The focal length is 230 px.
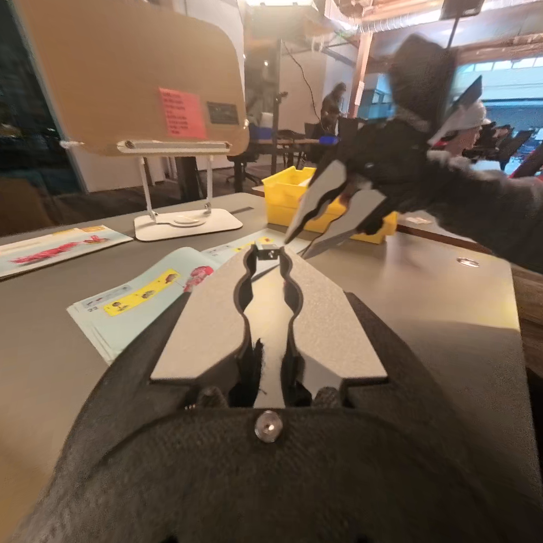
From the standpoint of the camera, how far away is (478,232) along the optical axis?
272 mm

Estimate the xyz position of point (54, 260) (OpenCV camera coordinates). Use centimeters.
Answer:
(-34.2, -1.7, 35.9)

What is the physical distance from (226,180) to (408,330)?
445.1 centimetres

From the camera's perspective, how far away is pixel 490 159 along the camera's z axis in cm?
291.9

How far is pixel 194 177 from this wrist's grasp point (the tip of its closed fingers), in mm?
3177

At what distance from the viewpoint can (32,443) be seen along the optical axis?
0.523 ft

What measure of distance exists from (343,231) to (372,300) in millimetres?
137

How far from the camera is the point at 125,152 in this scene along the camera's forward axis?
393 millimetres

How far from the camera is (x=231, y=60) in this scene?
486 mm

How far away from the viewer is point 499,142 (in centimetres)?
326.0

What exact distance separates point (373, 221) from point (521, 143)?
4199 millimetres

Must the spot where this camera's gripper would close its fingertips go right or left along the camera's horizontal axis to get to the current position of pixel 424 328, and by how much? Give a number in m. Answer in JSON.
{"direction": "right", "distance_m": 0.185}

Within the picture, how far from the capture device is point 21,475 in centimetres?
14.5

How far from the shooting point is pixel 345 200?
28.4 cm

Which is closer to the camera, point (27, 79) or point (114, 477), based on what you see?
point (114, 477)

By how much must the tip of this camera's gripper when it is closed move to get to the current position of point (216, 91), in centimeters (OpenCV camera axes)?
(-11.6, -36.0, 32.4)

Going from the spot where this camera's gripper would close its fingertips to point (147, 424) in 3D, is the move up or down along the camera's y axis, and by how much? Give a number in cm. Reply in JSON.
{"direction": "down", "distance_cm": 5.1}

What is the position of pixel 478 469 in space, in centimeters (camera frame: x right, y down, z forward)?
(14.4, 13.8, 15.9)

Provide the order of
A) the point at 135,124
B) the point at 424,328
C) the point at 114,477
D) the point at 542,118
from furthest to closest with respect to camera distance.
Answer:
the point at 542,118, the point at 135,124, the point at 424,328, the point at 114,477

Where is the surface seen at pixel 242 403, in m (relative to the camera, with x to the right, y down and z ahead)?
(-0.024, 0.110, 0.190)

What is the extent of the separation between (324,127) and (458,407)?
4.24 meters

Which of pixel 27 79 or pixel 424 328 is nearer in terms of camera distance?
pixel 424 328

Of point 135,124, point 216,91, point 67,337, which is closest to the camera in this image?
point 67,337

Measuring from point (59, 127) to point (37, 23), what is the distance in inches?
148.72

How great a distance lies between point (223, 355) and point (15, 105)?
4506mm

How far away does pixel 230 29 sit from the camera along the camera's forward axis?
4.46 meters
